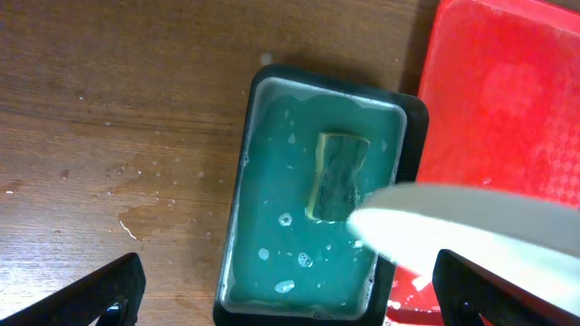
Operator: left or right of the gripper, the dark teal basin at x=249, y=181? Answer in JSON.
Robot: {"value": "left"}
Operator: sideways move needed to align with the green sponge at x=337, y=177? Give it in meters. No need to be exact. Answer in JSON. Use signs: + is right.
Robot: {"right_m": 0.05}
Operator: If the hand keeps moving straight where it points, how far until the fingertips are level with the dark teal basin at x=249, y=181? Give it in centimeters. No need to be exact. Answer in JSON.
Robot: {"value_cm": 20}
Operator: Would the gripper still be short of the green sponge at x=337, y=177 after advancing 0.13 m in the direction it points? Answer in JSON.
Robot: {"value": true}
